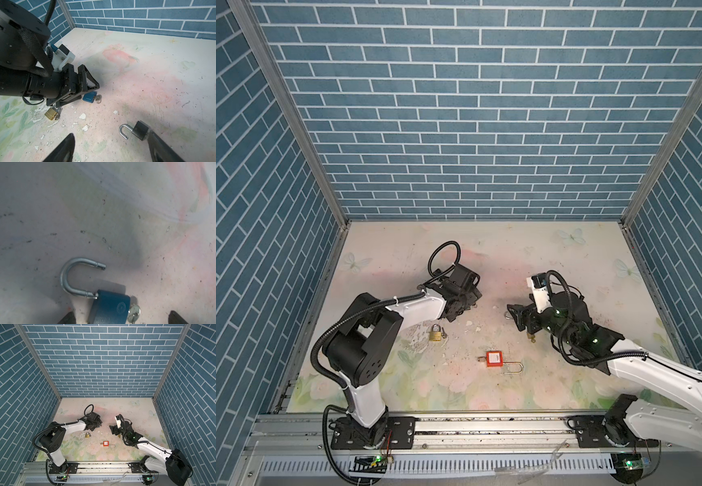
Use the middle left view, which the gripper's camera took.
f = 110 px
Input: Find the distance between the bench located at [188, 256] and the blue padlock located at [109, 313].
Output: about 0.143 m
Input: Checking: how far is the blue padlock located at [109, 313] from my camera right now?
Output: about 0.098 m
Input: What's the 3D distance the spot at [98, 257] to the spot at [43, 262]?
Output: about 0.045 m
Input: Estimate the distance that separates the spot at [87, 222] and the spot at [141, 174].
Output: about 0.080 m
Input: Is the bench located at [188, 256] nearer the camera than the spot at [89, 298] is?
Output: no
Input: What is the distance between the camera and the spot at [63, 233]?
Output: about 0.099 m
